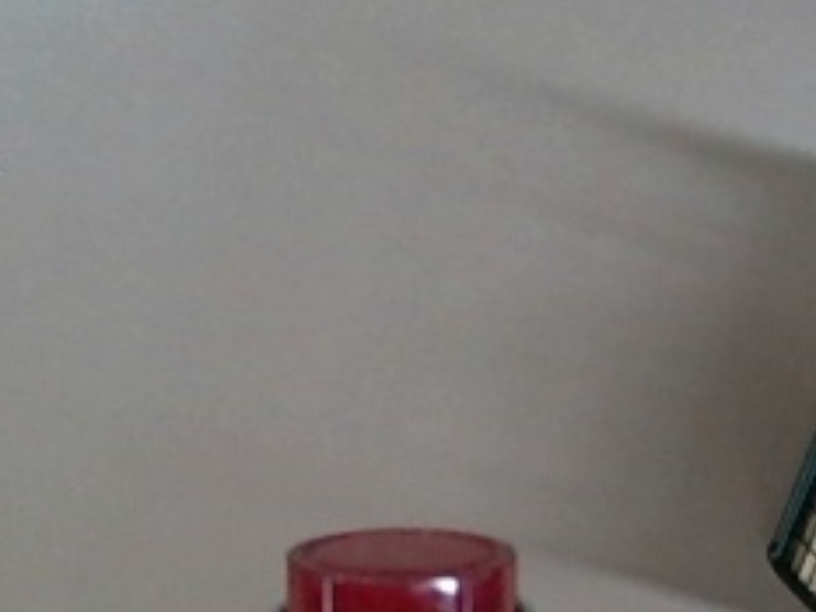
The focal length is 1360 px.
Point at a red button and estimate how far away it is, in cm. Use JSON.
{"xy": [362, 585], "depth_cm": 13.0}
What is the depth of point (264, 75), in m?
0.476
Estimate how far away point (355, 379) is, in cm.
50.5
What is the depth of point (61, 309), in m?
0.489
